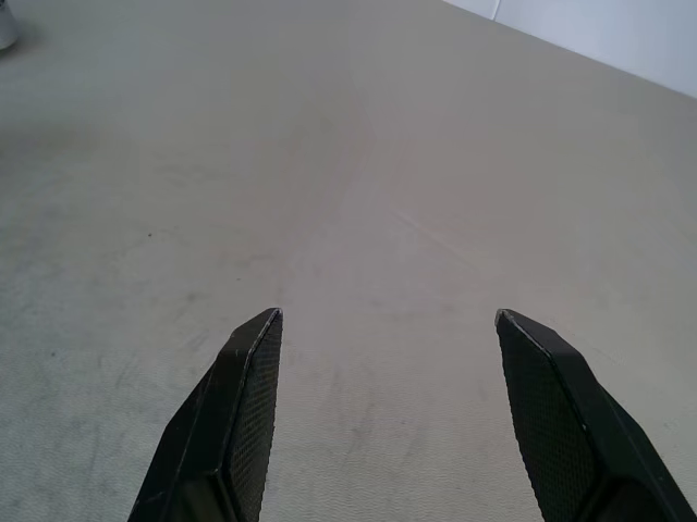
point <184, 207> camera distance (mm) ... 236
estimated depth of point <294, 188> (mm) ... 262
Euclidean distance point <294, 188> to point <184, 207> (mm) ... 65
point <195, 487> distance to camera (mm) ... 61
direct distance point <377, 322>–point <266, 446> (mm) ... 119
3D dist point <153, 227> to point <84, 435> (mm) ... 108
